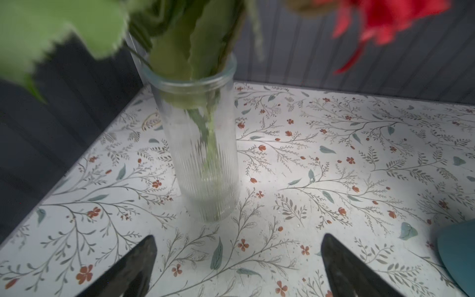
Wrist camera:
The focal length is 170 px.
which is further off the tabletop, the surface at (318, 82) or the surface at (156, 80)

the surface at (156, 80)

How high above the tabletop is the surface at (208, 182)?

approx. 8.9 cm

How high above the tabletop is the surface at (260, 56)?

approx. 5.4 cm

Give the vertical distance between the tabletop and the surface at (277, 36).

approx. 10.6 cm

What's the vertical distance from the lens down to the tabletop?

approx. 25.0 cm

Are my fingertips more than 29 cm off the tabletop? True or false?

false

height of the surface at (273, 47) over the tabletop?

approx. 8.0 cm

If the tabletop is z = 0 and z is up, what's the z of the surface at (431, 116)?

approx. 0.0 cm

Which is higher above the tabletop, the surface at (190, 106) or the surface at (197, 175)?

the surface at (190, 106)

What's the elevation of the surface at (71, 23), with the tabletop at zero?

approx. 23.6 cm

